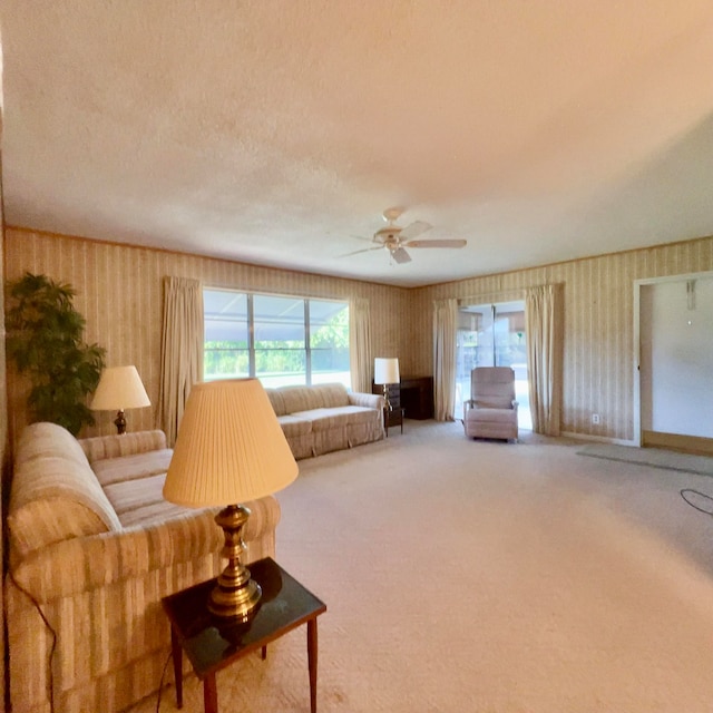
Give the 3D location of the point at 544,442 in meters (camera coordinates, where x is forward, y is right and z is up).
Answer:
(5.07, 2.52, -1.16)

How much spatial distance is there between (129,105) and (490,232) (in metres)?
3.28

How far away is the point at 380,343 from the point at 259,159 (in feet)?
15.7

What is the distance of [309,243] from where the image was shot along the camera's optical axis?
4266 millimetres

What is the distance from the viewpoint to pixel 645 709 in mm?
1374

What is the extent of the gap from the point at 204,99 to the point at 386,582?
8.91ft

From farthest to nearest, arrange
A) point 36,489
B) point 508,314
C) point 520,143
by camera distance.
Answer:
point 508,314, point 520,143, point 36,489

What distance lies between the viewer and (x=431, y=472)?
397 centimetres

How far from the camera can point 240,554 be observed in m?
1.27

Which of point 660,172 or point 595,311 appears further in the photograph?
point 595,311

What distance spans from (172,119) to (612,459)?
5.09 m

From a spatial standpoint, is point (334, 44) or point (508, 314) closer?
point (334, 44)

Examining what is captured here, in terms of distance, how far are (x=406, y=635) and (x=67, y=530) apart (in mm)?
1479

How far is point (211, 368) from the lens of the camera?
497 cm

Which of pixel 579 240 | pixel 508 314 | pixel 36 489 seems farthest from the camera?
pixel 508 314

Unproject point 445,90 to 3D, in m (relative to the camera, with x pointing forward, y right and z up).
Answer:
(1.80, 0.42, 1.26)

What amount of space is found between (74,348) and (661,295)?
6.63 m

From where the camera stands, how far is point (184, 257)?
184 inches

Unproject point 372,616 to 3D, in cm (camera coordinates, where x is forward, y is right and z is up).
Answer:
(188, 8, -130)

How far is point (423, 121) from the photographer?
6.67 feet

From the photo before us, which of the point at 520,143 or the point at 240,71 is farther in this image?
the point at 520,143

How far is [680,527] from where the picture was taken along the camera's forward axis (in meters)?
2.68

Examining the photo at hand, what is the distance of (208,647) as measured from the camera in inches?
44.4
